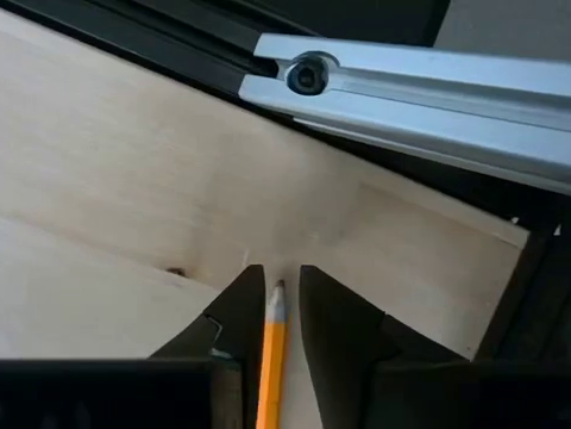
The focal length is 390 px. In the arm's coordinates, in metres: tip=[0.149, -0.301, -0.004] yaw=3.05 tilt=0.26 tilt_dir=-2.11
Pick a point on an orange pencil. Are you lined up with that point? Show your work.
Orange pencil: pixel (271, 358)
Spot straight below the gripper: (282, 274)
Error right in the image ≈ -0.004 m
Error up in the image ≈ -0.026 m
Image right, in the arm's axes = (cos(yaw), sin(yaw)) = (cos(3.05), sin(3.05)) = (-0.996, 0.091)
Image up, in the arm's axes = (-sin(yaw), cos(yaw)) = (-0.091, -0.996)
Move = error right × image right + error up × image up = -0.004 × (-0.996, 0.091) + (-0.026) × (-0.091, -0.996) = (0.006, 0.026) m
Goal = tip + move = (0.149, -0.301) + (0.006, 0.026) = (0.155, -0.275) m
Length of the move = √(0.006² + 0.026²) = 0.027 m
Lined up (within 0.02 m)? 0.027 ≥ 0.02, so no
